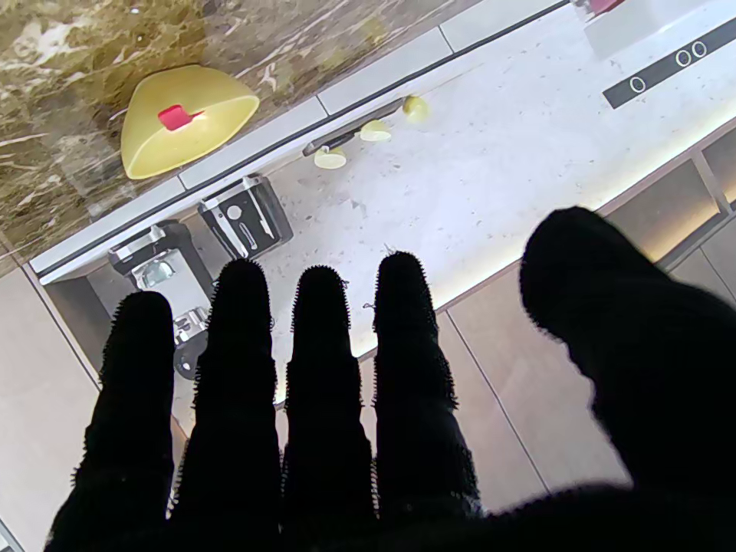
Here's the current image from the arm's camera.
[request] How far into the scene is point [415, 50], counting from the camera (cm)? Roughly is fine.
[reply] 68 centimetres
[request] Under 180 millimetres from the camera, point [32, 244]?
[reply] no
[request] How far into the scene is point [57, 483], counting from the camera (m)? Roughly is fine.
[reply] 0.54 metres
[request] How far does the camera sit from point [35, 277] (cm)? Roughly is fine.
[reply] 54 centimetres
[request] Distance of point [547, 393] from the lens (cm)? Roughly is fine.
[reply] 69 centimetres
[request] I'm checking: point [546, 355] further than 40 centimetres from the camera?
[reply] yes
